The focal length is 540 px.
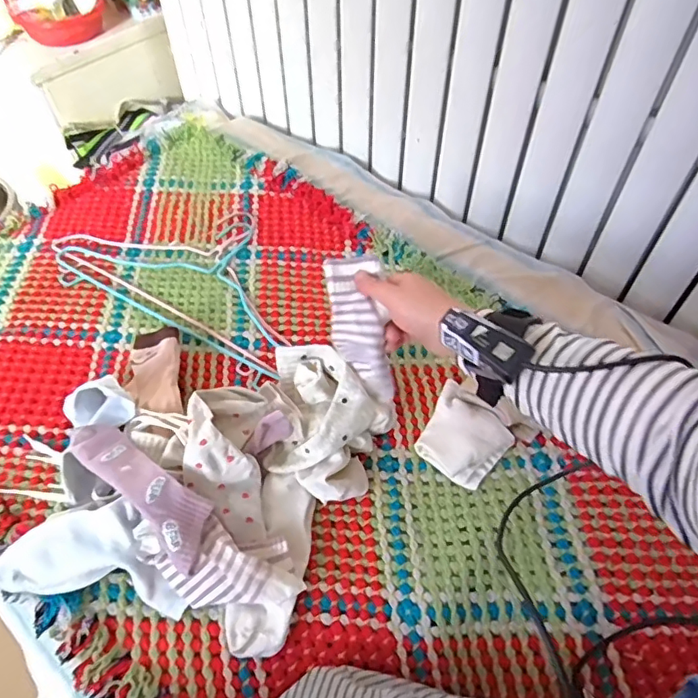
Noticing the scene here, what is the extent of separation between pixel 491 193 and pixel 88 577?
2.343 feet

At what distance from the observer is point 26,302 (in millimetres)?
724

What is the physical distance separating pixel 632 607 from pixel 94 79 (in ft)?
4.108

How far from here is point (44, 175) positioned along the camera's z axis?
1.402 m

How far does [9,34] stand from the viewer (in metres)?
1.039

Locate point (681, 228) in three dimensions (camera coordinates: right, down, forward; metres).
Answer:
(0.409, -0.148, 0.661)

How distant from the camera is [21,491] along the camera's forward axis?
0.569 meters

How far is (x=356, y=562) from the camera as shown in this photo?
536 mm

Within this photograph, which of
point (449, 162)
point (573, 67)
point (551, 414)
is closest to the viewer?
point (551, 414)

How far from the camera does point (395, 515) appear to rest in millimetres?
560

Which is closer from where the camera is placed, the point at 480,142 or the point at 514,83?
the point at 514,83

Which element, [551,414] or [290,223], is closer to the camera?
[551,414]

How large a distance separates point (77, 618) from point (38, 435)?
0.704 ft

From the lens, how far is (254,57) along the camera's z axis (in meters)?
0.980

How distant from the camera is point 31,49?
103.8 cm

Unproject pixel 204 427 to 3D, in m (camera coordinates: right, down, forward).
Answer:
(-0.136, 0.074, 0.508)

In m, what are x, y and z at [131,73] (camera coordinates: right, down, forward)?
(-0.463, -0.586, 1.142)

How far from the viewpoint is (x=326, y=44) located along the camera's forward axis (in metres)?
0.857

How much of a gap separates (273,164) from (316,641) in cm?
68.9

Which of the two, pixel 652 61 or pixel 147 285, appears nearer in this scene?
pixel 652 61

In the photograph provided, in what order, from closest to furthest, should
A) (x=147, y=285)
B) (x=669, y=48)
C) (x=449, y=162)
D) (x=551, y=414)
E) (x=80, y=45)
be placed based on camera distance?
(x=551, y=414), (x=669, y=48), (x=147, y=285), (x=449, y=162), (x=80, y=45)

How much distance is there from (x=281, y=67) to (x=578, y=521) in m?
0.863

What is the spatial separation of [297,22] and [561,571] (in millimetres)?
872
